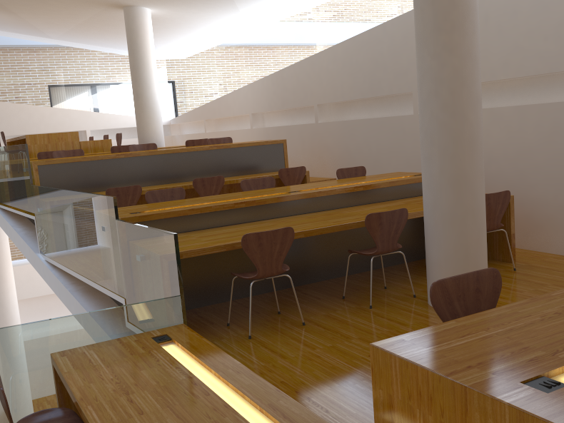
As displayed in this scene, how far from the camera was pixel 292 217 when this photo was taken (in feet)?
17.2

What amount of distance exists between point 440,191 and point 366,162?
156 inches

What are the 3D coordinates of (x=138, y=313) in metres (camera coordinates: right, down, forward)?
(-0.83, 0.60, 3.70)

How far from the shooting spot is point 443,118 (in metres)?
4.19

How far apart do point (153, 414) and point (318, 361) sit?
1.28m

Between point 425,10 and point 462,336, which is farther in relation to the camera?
point 425,10

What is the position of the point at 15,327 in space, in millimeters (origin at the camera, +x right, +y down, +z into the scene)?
(-1438, 624, 3443)

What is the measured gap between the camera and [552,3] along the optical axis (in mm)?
5475

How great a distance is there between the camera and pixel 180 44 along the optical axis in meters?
13.4

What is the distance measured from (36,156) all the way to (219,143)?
2.84m

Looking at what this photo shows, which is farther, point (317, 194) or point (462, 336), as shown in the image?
point (317, 194)

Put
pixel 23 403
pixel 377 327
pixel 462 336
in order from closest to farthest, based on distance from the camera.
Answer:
pixel 462 336 → pixel 23 403 → pixel 377 327

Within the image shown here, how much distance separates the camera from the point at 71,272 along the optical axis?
238 inches

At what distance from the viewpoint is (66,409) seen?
322 centimetres

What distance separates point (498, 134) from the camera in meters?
6.19

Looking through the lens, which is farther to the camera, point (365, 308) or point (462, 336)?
point (365, 308)

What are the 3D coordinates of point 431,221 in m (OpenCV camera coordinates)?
(1.04, 0.07, 4.37)

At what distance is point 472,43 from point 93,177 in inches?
186

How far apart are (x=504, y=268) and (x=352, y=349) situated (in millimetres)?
2235

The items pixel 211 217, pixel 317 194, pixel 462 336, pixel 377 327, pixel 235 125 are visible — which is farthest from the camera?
pixel 235 125

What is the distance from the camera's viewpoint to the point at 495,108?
20.3ft

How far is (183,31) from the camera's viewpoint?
12057mm

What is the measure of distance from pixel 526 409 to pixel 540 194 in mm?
4713
